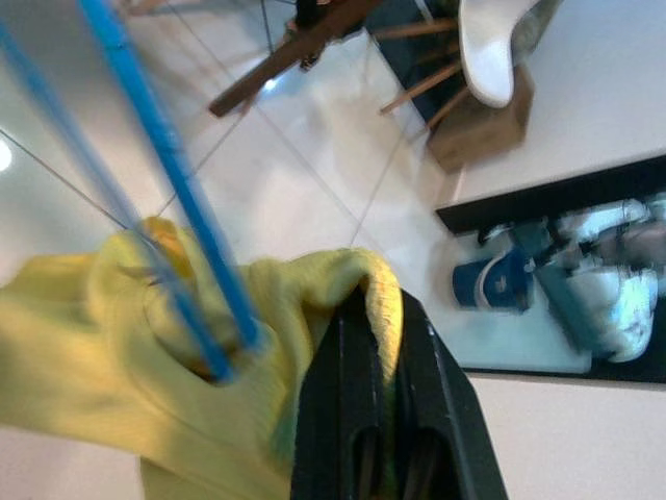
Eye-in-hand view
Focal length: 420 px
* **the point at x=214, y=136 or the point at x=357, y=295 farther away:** the point at x=214, y=136
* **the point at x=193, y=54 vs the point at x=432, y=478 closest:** the point at x=432, y=478
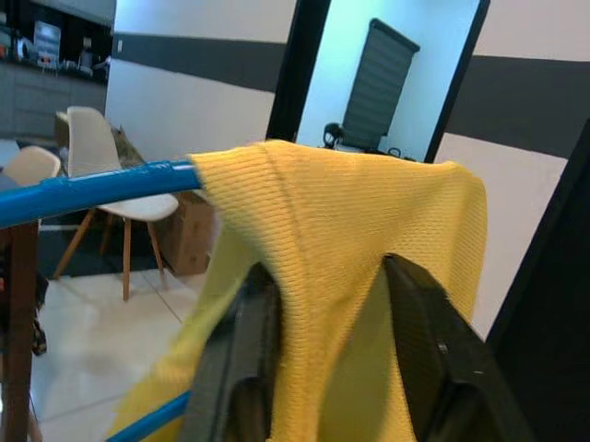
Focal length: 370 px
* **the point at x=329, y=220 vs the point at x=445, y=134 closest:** the point at x=329, y=220
